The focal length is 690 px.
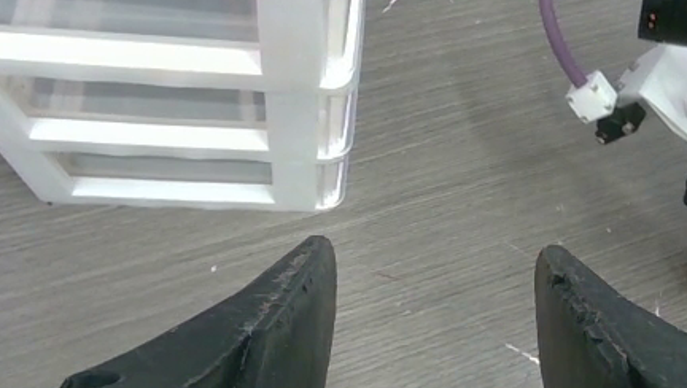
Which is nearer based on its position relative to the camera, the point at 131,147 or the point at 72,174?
the point at 131,147

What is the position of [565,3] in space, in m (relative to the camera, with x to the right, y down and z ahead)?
(0.163, -0.140, 0.486)

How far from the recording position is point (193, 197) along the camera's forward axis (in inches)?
15.64

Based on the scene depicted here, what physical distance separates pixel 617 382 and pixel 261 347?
0.044 meters

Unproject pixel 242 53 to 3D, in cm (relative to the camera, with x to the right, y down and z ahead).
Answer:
(-3.9, -5.5, 27.7)

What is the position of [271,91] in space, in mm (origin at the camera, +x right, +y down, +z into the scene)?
(-29, -42, 289)

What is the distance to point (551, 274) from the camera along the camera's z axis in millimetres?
121

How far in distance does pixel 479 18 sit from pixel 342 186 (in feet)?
0.551

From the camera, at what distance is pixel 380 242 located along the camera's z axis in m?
0.406

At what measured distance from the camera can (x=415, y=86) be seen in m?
0.450

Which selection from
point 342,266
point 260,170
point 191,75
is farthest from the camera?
point 342,266

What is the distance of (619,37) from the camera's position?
47.6 cm

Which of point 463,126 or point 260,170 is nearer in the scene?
point 260,170

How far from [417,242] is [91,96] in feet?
0.627

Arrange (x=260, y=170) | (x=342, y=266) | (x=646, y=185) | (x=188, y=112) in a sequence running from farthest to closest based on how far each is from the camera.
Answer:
(x=646, y=185)
(x=342, y=266)
(x=260, y=170)
(x=188, y=112)

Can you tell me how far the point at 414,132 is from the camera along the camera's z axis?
436 mm

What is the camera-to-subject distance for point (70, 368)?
0.373 meters

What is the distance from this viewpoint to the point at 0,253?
1.297 feet

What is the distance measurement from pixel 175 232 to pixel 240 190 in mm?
47

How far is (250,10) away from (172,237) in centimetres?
17.3

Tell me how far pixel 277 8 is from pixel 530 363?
248 mm

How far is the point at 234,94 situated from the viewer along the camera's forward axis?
1.024 feet

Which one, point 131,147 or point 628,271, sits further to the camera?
point 628,271
